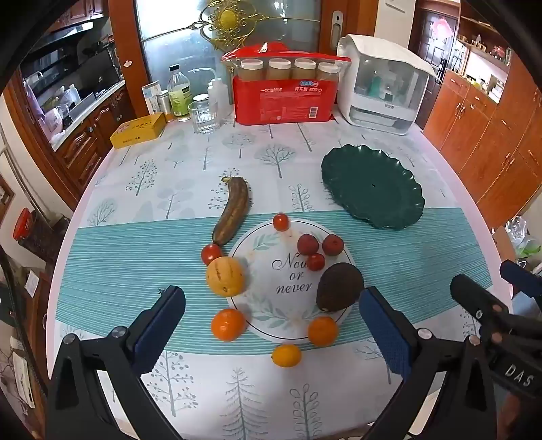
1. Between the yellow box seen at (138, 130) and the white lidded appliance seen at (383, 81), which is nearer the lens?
Should be the white lidded appliance.
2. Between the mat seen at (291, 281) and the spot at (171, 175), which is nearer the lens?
Should be the mat seen at (291, 281).
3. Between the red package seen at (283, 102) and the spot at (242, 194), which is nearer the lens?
Should be the spot at (242, 194).
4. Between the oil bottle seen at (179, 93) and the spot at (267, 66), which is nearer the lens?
Should be the spot at (267, 66).
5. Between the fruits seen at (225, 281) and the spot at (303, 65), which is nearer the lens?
Should be the fruits seen at (225, 281).
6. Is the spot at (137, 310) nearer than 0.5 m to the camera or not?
Yes
